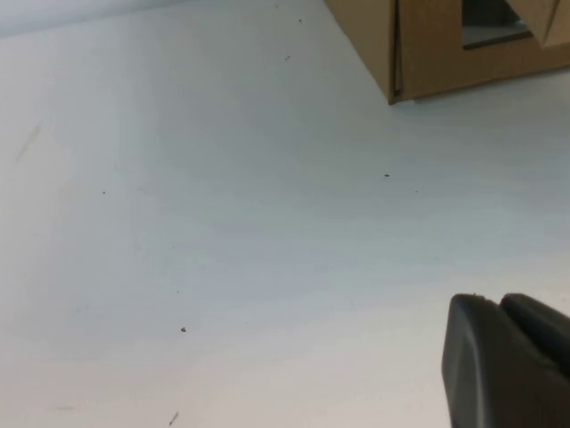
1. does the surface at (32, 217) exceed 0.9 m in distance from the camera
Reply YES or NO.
NO
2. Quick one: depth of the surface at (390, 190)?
Looks like 0.351 m.
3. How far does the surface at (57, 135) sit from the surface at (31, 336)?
Best guess: 0.217 m.
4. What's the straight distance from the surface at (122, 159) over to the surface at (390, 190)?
It's about 0.207 m.
